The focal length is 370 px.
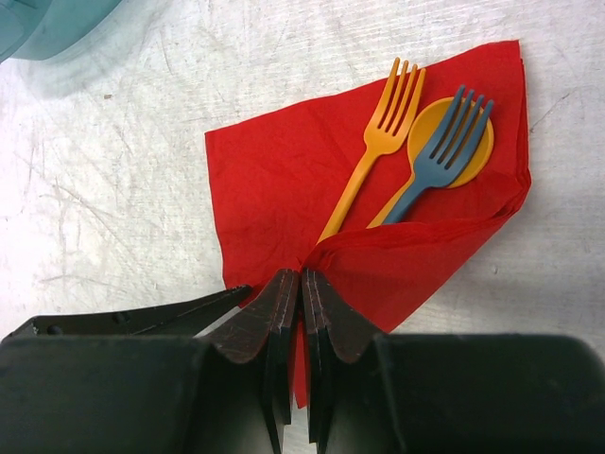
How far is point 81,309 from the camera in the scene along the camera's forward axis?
373mm

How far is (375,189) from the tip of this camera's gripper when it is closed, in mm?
85

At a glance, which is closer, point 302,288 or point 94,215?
point 302,288

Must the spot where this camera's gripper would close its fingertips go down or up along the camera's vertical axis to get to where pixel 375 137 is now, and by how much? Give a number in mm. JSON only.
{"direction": "up", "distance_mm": 67}

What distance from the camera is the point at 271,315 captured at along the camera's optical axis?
0.306 ft

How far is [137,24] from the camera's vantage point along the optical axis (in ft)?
0.977

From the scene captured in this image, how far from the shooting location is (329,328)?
0.278 ft

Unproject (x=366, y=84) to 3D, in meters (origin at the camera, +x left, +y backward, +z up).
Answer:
(-0.037, -0.209, 0.079)

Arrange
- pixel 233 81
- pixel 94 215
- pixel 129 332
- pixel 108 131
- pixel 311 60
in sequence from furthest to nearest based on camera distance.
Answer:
pixel 94 215
pixel 108 131
pixel 233 81
pixel 311 60
pixel 129 332

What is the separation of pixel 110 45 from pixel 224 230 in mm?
198

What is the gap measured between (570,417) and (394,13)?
0.705ft

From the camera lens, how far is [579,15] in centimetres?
16.0

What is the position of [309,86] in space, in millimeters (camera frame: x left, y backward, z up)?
(-5, -227, 85)

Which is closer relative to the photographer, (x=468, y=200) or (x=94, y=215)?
(x=468, y=200)

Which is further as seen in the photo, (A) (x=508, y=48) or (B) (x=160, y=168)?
(B) (x=160, y=168)

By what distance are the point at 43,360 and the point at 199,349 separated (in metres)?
0.013

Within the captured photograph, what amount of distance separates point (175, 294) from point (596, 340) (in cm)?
27.2

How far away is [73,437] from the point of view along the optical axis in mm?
28

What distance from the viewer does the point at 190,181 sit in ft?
0.928

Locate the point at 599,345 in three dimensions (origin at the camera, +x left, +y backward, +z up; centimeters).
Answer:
(-13.5, -16.6, -5.4)

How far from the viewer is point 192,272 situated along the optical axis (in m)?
0.290

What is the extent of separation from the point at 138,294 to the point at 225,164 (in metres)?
0.151

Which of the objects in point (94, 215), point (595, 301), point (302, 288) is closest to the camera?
point (302, 288)

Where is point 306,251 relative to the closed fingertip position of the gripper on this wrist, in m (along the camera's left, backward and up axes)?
(-0.007, -0.085, 0.003)

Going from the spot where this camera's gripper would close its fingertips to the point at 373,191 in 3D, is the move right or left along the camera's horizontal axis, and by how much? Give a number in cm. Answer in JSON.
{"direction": "right", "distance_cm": 4.4}

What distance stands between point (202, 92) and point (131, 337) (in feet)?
0.869

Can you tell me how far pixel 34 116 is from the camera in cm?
38.8
